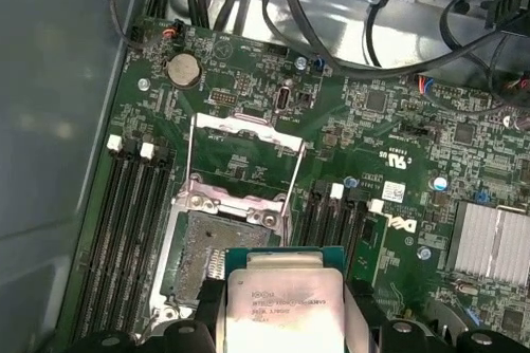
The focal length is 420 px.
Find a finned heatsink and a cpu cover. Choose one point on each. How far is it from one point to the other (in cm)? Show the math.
Finned heatsink: pixel (494, 240), depth ≈ 24.7 cm
Cpu cover: pixel (242, 126), depth ≈ 26.5 cm
Offset across the image ≈ 16.5 cm
Depth offset = 26.5 - 24.7 = 1.8 cm
Total distance = sqrt(offset across the image^2 + depth offset^2) = sqrt(16.5^2 + 1.8^2) = 16.6 cm
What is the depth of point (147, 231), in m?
0.26
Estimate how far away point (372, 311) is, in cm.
12.5
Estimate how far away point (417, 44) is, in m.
0.28
